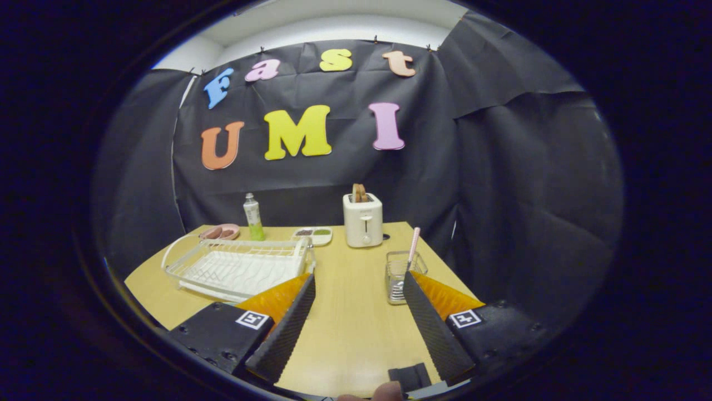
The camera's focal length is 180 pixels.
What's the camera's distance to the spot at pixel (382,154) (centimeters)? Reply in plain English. In camera coordinates, the spot at pixel (382,154) has a depth of 87.6 cm.
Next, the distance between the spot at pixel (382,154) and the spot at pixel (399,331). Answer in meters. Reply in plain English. distance from the spot at pixel (382,154) to the spot at pixel (399,331) is roughly 0.848 m
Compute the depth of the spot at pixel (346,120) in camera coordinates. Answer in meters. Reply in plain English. In this image, the depth of the spot at pixel (346,120) is roughly 0.813 m.
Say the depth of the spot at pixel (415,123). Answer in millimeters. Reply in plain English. From the viewpoint of this photo, the spot at pixel (415,123) is 857 mm away.
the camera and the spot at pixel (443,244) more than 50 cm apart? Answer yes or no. Yes
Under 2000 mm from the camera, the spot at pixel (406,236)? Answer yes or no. Yes
